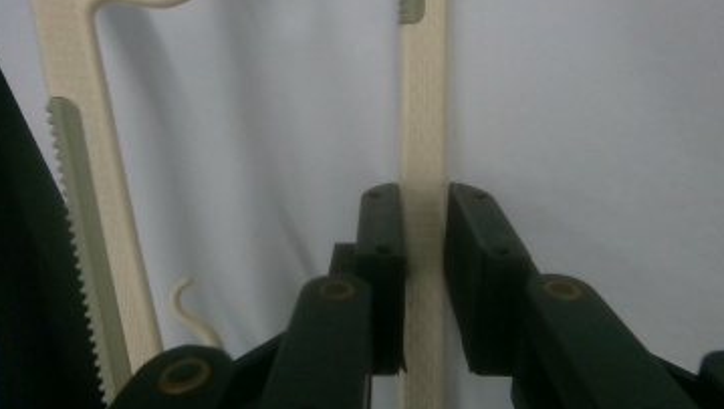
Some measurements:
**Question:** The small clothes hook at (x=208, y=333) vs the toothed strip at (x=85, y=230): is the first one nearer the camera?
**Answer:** no

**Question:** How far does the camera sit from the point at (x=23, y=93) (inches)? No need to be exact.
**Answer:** 6 in

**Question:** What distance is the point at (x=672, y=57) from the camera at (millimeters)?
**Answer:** 101 mm

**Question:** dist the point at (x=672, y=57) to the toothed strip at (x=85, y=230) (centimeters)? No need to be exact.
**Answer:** 14 cm

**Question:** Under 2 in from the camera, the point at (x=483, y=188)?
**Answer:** no

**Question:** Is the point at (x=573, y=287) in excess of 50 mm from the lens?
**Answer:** yes

